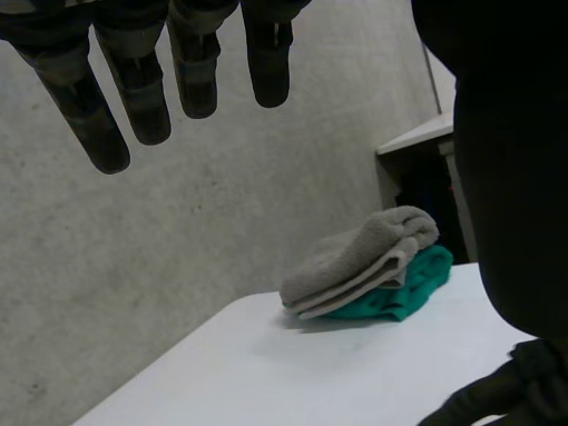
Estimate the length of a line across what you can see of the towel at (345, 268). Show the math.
Real size ≈ 24.3 cm
Opposite edges: (282, 299), (435, 225)
Apparent size = √((435 − 282)² + (299 − 225)²) = 170 px
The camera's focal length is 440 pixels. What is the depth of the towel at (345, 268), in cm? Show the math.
Depth = focal length × real size ÷ apparent size = 440 × 24.3 ÷ 170 = 62.9 cm
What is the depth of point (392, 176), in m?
1.80
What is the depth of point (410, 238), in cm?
56.6
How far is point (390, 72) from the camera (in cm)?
192.1
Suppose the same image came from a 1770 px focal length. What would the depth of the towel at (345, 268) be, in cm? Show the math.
Depth = focal length × real size ÷ apparent size = 1770 × 24.3 ÷ 170 = 253.0 cm
